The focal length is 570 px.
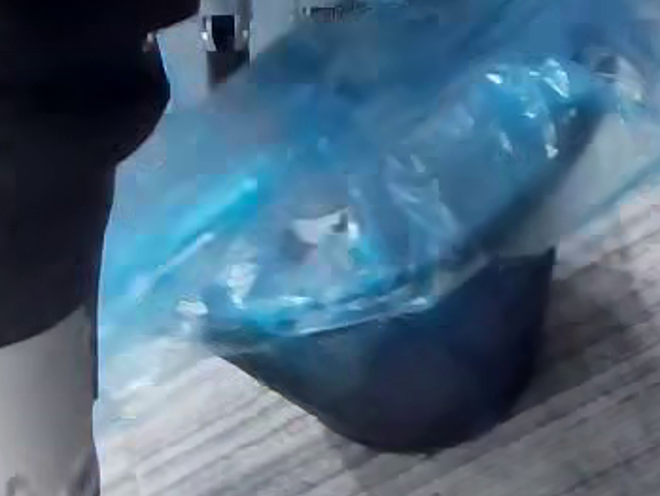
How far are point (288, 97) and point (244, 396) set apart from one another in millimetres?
332

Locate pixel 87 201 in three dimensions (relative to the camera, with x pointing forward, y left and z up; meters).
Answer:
(0.071, 0.031, 0.006)

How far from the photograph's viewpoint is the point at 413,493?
37.8 centimetres

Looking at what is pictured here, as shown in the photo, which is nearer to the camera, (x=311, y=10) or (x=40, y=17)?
(x=40, y=17)

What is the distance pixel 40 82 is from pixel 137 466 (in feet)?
1.350

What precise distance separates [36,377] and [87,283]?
18 mm

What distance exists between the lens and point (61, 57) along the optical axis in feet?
0.183

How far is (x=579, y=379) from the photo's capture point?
15.34 inches

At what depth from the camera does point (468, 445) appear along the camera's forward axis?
38.4 cm

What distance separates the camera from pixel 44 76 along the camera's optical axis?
2.32 inches

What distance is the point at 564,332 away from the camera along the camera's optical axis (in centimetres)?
40.5

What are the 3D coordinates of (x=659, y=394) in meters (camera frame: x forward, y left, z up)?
(0.378, -0.190, -0.084)

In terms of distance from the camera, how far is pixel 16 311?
0.076m

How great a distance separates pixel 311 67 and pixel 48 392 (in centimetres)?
8.7

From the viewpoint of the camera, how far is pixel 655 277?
0.410 m

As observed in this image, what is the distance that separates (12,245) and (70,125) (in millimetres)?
19

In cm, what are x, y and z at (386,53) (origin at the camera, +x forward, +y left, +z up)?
(13.7, -1.4, 4.7)

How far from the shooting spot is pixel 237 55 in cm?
18.1

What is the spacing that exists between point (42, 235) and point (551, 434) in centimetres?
36.8
